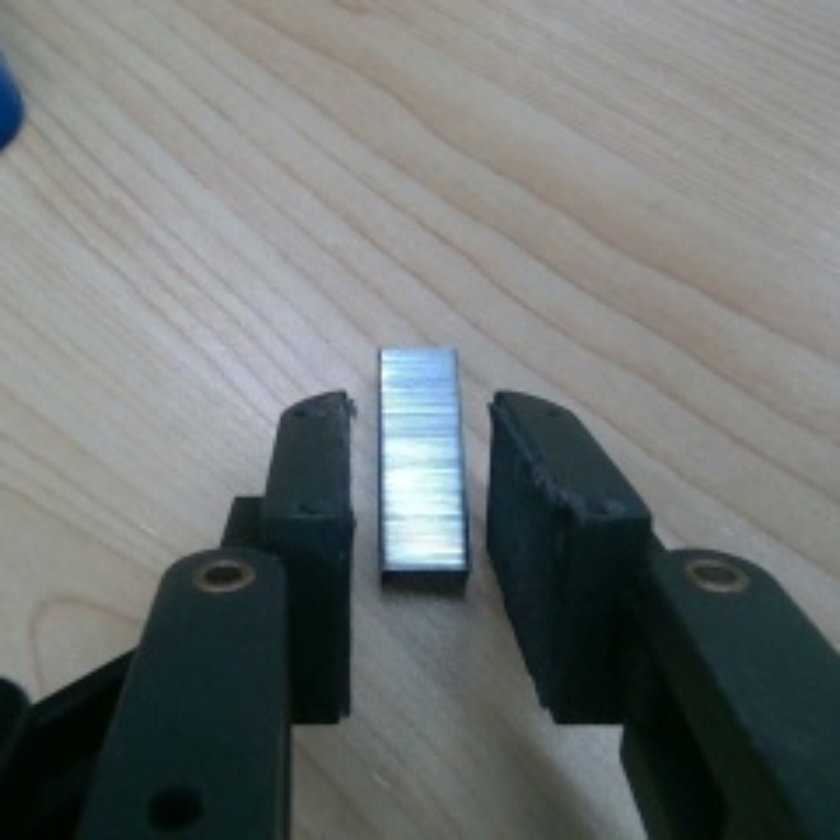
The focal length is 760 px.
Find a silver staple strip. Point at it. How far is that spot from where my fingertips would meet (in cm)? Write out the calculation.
Where the fingertips would meet: at (422, 463), depth ≈ 11.2 cm
Silver staple strip: at (421, 484), depth ≈ 9.6 cm
Forward = object depth − fingertip depth = 9.6 − 11.2 = -1.6 cm
Right of the fingertips ≈ -0.1 cm
Down from the fingertips ≈ 0.2 cm
Straight-line distance = √(forward² + right² + down²) = √((-1.6)² + (-0.1)² + 0.2²) = 1.6 cm
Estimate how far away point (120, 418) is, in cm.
12.6
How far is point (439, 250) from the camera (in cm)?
14.0
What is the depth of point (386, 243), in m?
0.141
